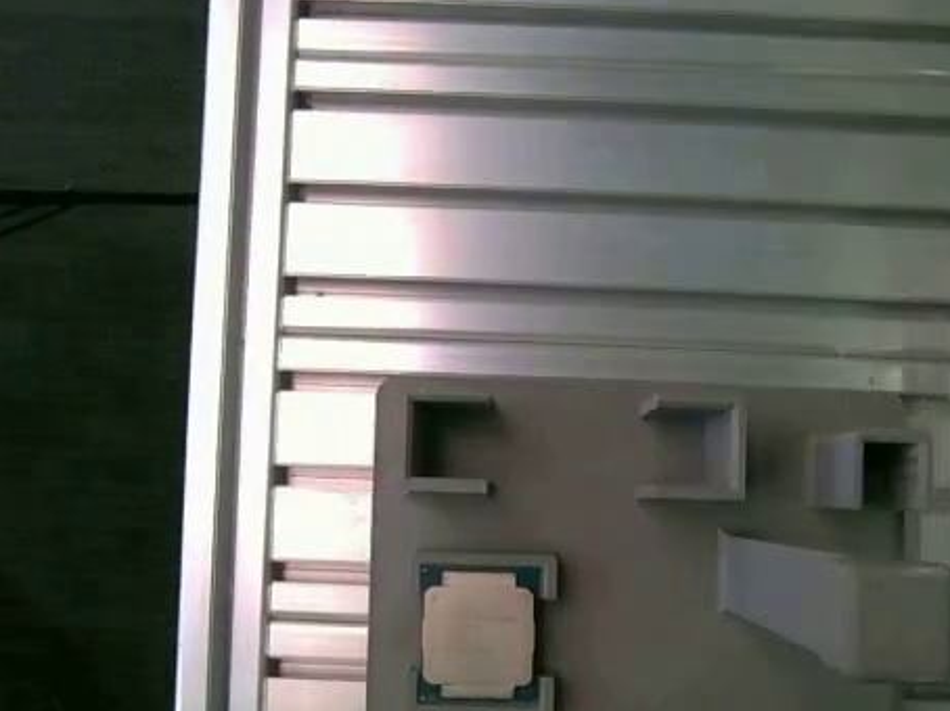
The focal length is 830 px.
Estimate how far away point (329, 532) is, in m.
0.35
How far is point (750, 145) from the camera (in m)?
0.35
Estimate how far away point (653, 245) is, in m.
0.35
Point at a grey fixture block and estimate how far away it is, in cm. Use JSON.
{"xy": [873, 617], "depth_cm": 19.8}
